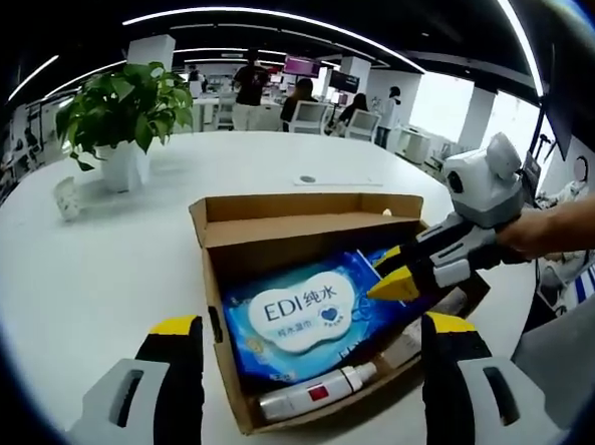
**How far back from the lens is pixel 454,103?**
About 346.9 cm.

**What's the as-the-crow-flies distance from pixel 369,175 to pixel 206,134?**
About 72.0 cm.

**Relative to pixel 240,285, how far back does pixel 206,134 sit?**
About 62.8 cm.

**Let me know the depth of pixel 369,175.**
About 66.3 cm.

